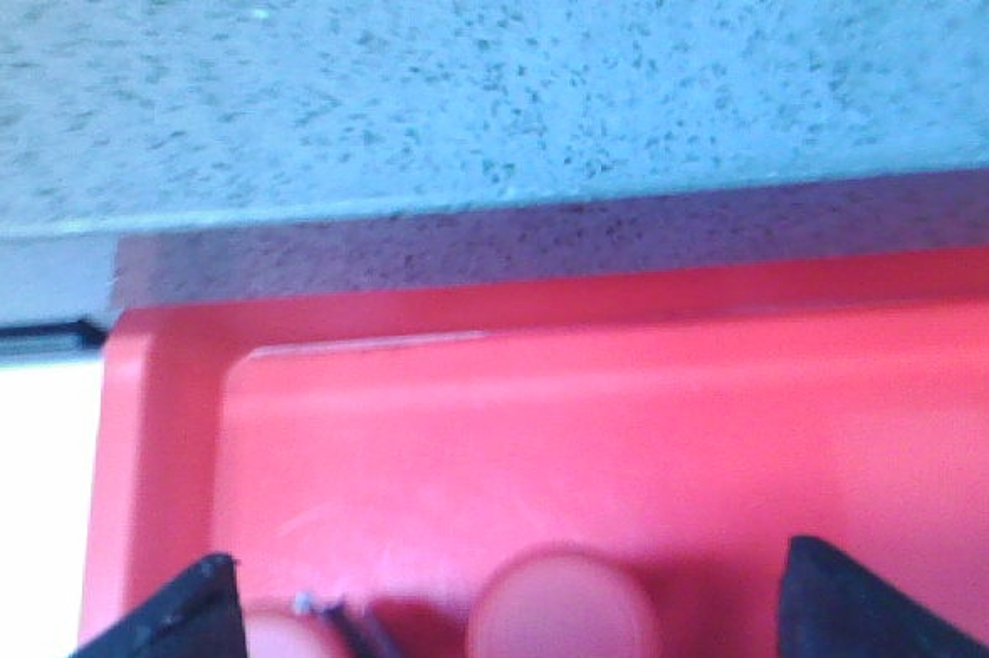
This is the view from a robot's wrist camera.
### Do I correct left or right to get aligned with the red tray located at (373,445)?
left

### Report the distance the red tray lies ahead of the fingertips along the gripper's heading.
13.5 cm

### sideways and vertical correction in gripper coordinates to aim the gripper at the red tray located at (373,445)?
4.5 cm left and 3.7 cm down

